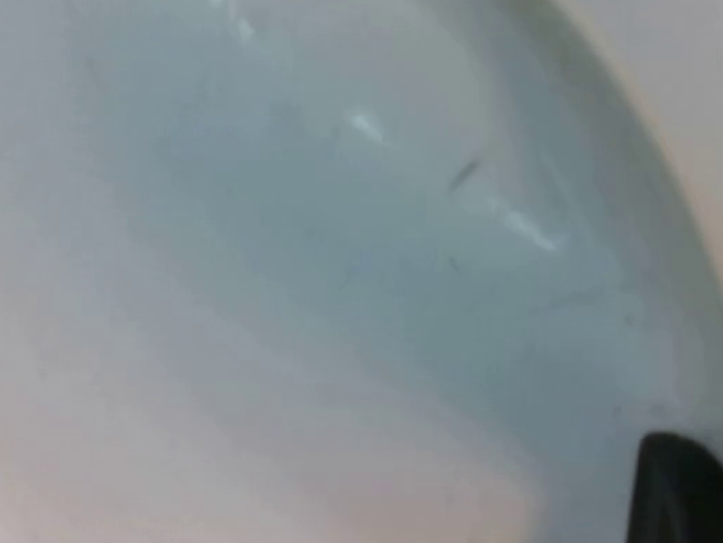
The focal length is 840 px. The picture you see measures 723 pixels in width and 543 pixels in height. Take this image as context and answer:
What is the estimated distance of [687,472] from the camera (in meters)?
0.099

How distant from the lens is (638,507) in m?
0.113

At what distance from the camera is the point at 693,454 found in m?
0.104

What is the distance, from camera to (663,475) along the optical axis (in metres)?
0.101

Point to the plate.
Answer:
[274,265]
